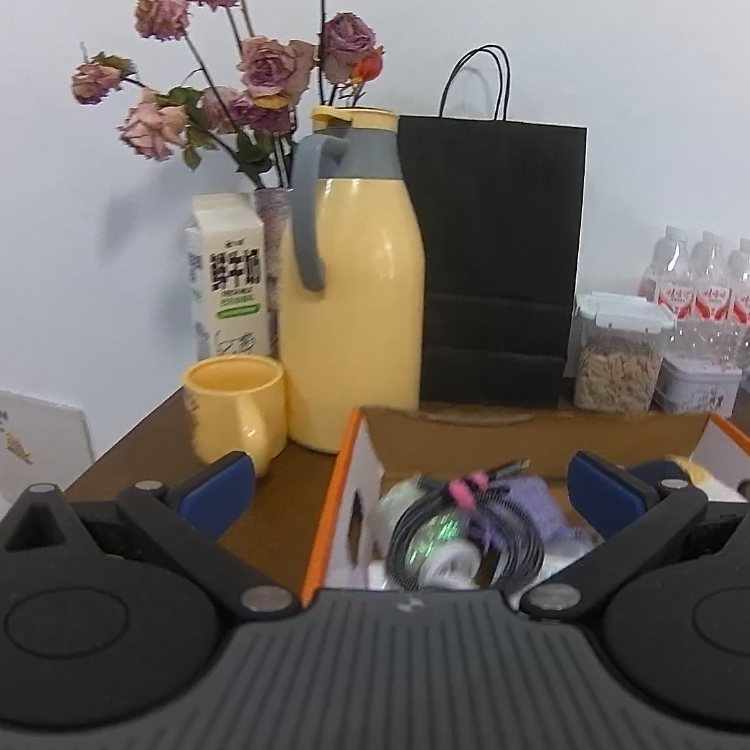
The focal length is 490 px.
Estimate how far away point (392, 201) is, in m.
0.42
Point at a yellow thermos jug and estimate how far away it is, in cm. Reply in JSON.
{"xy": [351, 249], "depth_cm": 40.2}
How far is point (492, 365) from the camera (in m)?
0.56
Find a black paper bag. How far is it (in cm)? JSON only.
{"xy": [498, 189], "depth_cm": 51.7}
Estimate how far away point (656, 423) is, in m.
0.39
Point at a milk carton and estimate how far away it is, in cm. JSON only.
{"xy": [226, 267], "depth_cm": 49.4}
